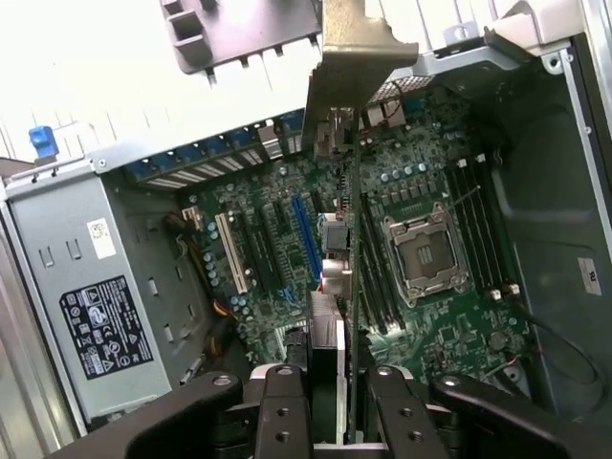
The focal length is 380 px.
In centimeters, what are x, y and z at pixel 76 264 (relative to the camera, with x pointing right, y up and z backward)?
(-15.9, -2.1, -25.9)

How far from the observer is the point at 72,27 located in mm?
411

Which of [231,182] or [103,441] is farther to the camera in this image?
[231,182]

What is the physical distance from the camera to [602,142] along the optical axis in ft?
0.83

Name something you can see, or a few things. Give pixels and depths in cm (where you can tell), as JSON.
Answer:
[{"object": "gpu", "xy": [351, 249]}, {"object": "CPU socket", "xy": [426, 252], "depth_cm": 40.4}]

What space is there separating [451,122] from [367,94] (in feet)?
1.06

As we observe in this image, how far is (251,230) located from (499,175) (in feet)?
0.88

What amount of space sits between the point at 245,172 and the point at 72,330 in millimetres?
217

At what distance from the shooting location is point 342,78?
10.4cm

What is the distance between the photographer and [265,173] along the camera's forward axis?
15.77 inches

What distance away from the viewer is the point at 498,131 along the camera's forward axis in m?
0.36

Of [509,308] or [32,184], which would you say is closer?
[32,184]

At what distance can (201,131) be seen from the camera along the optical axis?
0.25 metres

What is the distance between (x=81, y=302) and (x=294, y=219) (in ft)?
0.70

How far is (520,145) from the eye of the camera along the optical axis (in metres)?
0.34

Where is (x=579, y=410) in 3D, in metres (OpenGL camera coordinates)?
(0.270, -0.174, -0.367)

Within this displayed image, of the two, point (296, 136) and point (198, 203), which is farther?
point (198, 203)

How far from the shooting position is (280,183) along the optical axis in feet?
1.32
